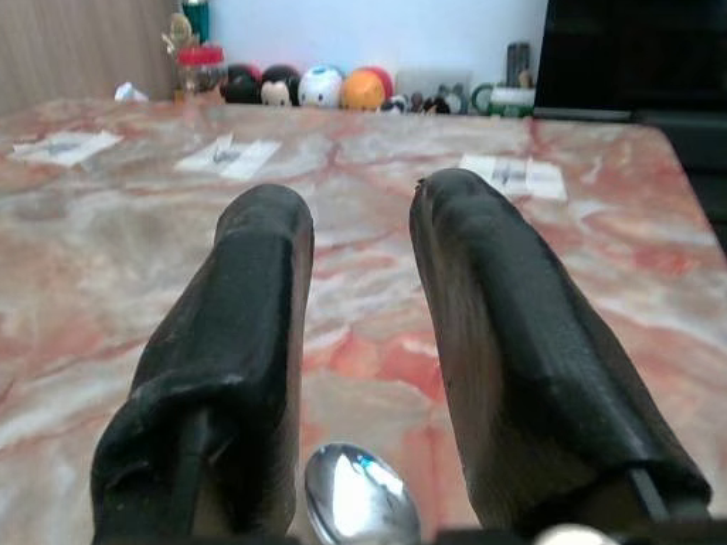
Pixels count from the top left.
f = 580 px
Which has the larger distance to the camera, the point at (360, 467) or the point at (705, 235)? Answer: The point at (705, 235)
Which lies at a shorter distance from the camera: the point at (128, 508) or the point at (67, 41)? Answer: The point at (128, 508)
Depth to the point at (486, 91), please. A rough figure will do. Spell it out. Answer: One hundred twenty-five centimetres
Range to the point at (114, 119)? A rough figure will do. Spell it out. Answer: Eighty centimetres
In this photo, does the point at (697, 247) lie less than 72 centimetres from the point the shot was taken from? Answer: Yes
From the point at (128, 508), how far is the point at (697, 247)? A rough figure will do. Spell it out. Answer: Forty-seven centimetres
